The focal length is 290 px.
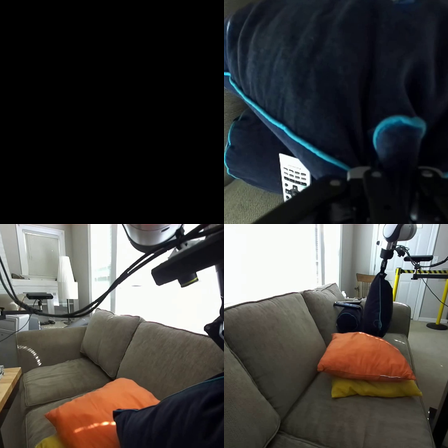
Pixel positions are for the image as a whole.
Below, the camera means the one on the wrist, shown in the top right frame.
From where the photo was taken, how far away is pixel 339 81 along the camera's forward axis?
0.553ft

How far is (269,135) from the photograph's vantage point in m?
0.479

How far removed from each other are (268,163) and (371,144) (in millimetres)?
343

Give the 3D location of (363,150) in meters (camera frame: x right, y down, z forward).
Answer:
(0.015, 0.021, 0.163)

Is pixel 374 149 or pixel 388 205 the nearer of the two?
pixel 388 205

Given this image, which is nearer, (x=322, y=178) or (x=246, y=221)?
(x=322, y=178)

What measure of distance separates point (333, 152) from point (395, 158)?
0.121 feet

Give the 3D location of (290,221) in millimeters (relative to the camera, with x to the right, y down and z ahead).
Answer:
(-15, 36, 95)

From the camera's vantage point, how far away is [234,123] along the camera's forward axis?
0.517m

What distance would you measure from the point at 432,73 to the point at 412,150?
0.047 metres

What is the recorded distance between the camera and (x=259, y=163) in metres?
0.477

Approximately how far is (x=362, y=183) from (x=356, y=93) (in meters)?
0.056

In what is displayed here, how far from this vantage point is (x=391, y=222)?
8.9cm

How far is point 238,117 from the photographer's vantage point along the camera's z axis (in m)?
0.533

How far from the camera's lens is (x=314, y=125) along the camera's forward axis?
16.8cm

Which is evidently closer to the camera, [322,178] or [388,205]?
[388,205]

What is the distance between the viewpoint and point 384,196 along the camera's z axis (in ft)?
0.338
